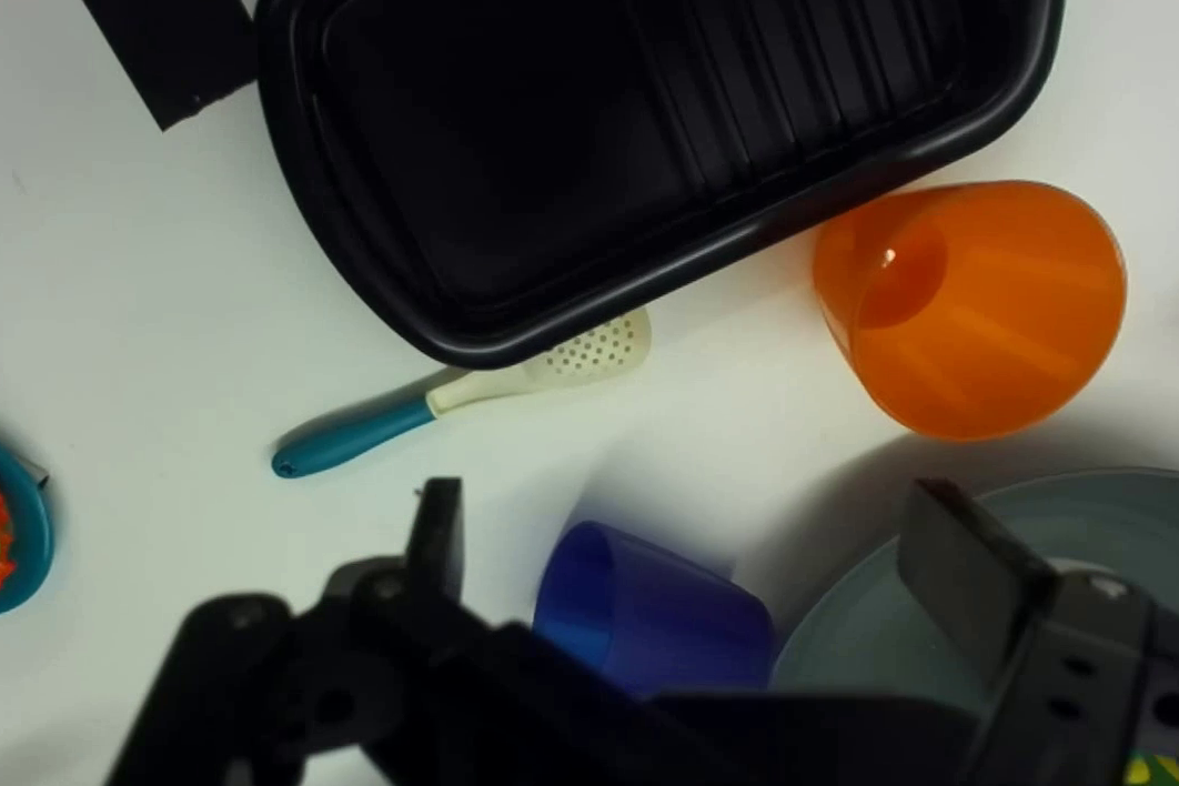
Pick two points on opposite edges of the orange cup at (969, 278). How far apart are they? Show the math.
Physical span ≈ 7.9 cm
Edges: (954, 186), (996, 438)
Span in pixels = √((996 - 954)² + (438 - 186)²) = 255 px
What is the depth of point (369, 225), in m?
0.285
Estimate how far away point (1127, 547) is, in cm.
34.8
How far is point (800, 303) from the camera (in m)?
0.316
